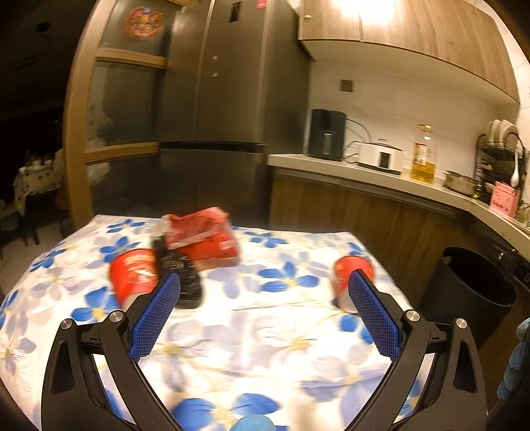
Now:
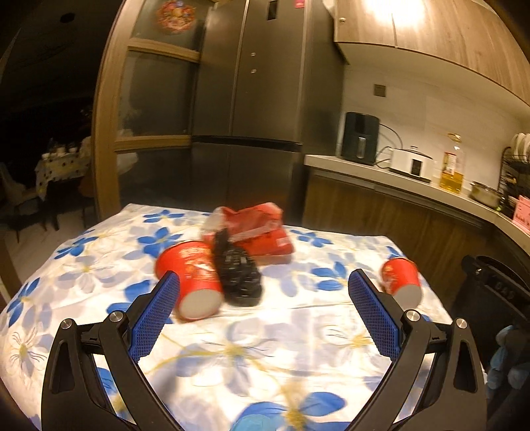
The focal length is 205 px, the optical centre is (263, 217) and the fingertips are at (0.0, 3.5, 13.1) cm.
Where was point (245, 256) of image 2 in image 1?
[183, 261]
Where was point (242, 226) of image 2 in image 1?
[187, 232]
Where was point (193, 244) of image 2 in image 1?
[138, 252]
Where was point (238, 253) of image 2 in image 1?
[175, 259]
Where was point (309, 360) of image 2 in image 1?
[243, 361]
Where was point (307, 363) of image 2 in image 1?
[241, 364]
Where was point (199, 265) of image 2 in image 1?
[139, 271]
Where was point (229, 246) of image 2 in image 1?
[167, 252]
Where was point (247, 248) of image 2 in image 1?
[190, 253]
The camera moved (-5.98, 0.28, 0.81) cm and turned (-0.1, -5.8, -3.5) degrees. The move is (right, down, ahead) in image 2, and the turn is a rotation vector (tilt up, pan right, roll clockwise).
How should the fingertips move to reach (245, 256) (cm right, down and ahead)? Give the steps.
In image 1: (183, 261)
Lens distortion: too large to triangulate
Depth ~ 25.1 cm
Right of the camera ~ -2.3 cm
Down from the camera ~ 4.9 cm
From the fingertips = (right, down, depth) - fingertips = (-2.3, 4.9, 25.1) - (0.0, 3.5, 13.1) = (-2.3, 1.4, 12.0) cm
Between the fingers? no
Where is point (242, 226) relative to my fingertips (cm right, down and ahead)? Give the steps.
In image 1: (187, 232)
Lens distortion: too large to triangulate
Depth ~ 31.9 cm
Right of the camera = (x - centre x) * depth / focal length = (242 - 263) * 31.9 / 205 = -3.3 cm
Down from the camera = (y - centre y) * depth / focal length = (226 - 217) * 31.9 / 205 = 1.4 cm
From the fingertips = (right, down, depth) - fingertips = (-3.3, 1.4, 31.9) - (0.0, 3.5, 13.1) = (-3.3, -2.1, 18.8) cm
Between the fingers? no
